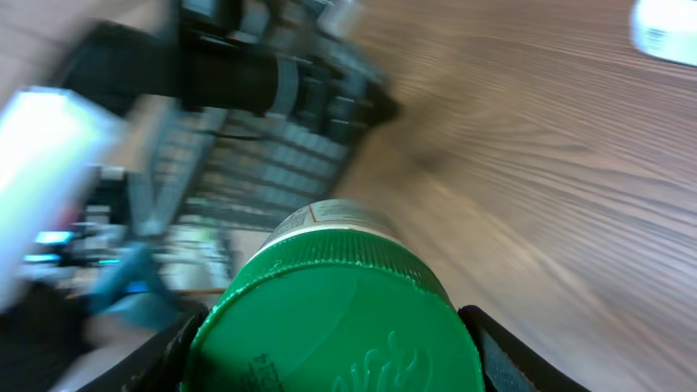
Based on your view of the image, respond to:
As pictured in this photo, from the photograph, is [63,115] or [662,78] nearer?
[63,115]

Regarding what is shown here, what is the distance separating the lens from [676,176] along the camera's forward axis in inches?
12.47

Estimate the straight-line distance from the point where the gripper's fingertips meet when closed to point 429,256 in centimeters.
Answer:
40.6

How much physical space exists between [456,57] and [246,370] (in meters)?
0.568

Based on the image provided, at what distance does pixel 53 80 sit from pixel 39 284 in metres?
0.199

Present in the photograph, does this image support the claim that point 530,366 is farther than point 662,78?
No

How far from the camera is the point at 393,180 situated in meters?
0.567

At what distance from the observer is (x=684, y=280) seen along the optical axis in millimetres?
295

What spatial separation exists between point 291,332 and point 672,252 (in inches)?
14.88

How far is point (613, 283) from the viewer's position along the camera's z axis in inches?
12.89

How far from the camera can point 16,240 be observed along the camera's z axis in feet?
0.879

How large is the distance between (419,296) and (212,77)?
286 mm

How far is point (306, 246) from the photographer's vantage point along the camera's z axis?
0.078 meters

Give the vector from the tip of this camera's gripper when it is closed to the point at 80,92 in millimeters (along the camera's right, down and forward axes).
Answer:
(-190, -108, 156)

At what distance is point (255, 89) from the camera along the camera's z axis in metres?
0.319

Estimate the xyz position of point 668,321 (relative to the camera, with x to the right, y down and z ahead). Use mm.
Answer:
(272, 107, 295)

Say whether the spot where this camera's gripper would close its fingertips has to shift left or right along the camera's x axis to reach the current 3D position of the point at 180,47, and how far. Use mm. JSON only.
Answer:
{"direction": "left", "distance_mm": 131}

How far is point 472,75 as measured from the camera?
1.683 feet

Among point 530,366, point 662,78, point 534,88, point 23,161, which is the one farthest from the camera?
point 534,88

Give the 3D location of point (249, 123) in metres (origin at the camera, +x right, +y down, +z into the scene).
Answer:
(-0.137, -0.102, 0.508)

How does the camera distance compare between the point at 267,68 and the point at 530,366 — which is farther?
the point at 267,68

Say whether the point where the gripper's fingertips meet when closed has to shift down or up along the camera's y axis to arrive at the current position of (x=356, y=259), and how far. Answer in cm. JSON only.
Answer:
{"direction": "up", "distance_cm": 2.2}

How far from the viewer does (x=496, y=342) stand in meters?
0.073

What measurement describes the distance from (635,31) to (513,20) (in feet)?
0.501

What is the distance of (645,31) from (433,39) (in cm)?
31.2

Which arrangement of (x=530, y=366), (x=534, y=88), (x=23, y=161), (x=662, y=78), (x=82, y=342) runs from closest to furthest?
(x=530, y=366) → (x=23, y=161) → (x=82, y=342) → (x=662, y=78) → (x=534, y=88)

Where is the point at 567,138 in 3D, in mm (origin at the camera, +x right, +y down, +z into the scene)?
(249, -62, 393)
